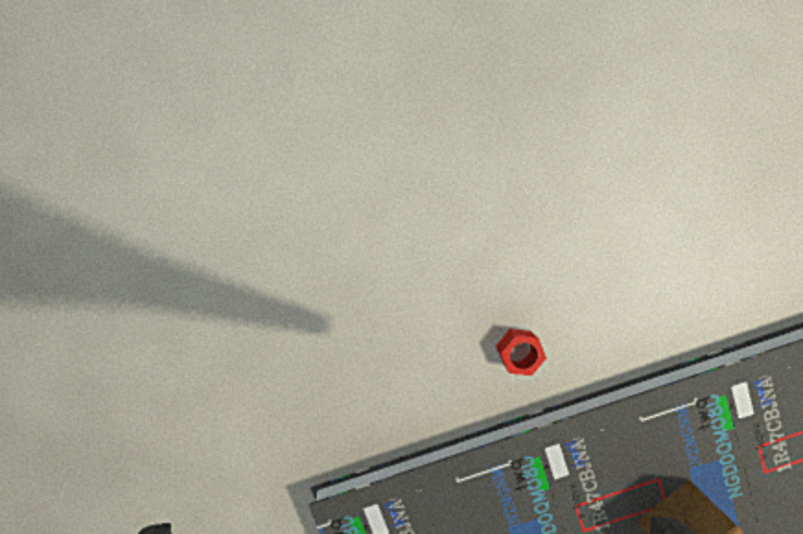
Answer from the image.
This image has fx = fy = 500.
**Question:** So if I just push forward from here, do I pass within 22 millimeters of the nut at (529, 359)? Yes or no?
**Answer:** No

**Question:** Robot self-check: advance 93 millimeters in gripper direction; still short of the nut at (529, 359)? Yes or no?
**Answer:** No

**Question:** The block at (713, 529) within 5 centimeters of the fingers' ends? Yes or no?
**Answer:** No

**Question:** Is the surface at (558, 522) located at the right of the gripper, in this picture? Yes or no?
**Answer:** Yes

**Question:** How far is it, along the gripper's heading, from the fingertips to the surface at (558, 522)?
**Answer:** 3 inches

